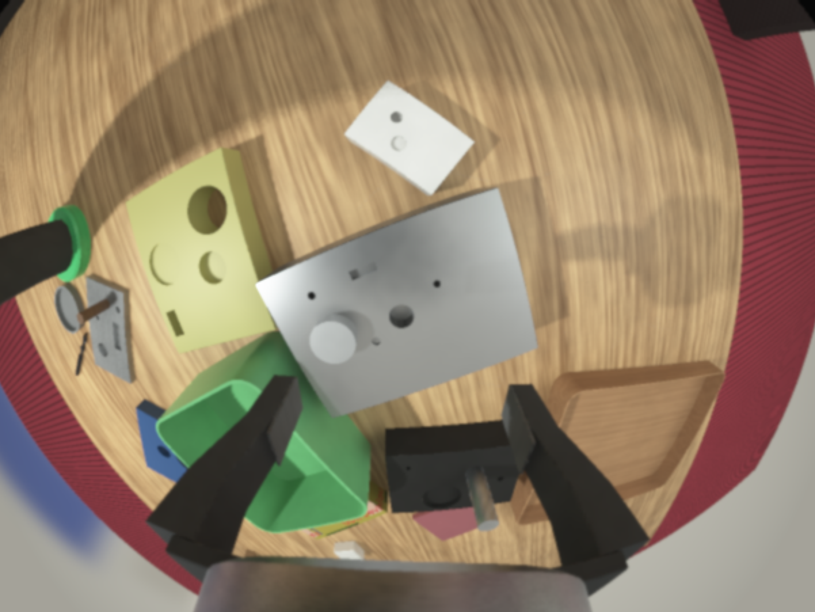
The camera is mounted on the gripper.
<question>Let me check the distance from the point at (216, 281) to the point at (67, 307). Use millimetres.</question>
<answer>289 mm</answer>
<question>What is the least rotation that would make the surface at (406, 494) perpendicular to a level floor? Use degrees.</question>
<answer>90 deg</answer>
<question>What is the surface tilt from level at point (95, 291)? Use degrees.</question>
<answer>1 deg</answer>
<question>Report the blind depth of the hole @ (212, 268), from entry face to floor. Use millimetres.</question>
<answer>8 mm</answer>
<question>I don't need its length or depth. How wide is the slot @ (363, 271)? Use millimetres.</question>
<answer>6 mm</answer>
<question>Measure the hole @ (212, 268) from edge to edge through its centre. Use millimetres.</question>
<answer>27 mm</answer>
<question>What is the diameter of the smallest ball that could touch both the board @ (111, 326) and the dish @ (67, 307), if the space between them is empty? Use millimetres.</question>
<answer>19 mm</answer>
